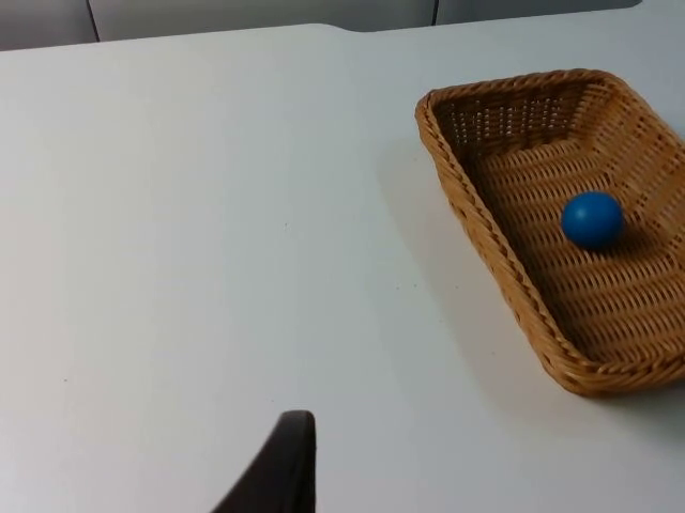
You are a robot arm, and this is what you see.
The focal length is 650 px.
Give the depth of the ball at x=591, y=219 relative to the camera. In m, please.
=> 0.500m
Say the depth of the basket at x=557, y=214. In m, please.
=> 0.550m
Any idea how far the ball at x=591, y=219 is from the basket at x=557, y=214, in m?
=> 0.052m
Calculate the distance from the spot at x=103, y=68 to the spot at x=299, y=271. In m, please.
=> 0.348m
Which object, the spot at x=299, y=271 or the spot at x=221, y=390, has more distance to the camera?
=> the spot at x=299, y=271
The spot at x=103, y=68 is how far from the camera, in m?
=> 0.688m
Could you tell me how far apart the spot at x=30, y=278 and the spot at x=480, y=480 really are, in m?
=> 0.357m
